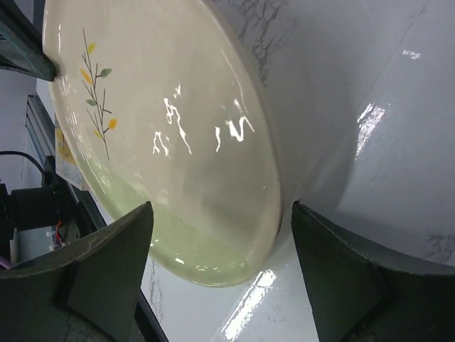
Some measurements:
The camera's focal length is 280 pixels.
From the fingertips, the distance to the plate at column 163, row 115 comes to 64 millimeters.
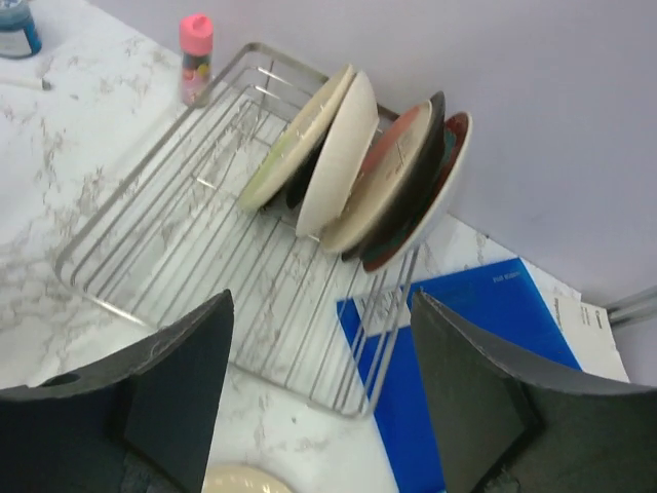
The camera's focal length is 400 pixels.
From the fingertips, the distance to the plate at column 270, row 177 comes to 265 millimeters.
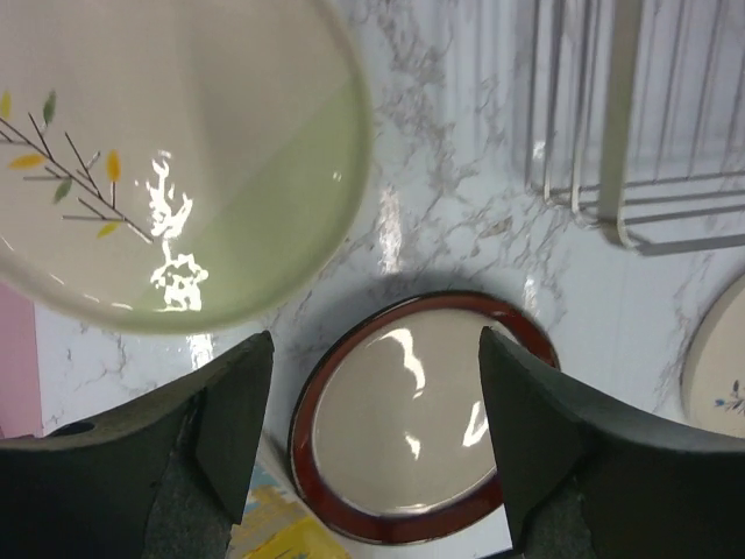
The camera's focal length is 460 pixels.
From the fingertips, the distance to the red-rimmed plate at column 391, row 457 comes to 223 millimeters.
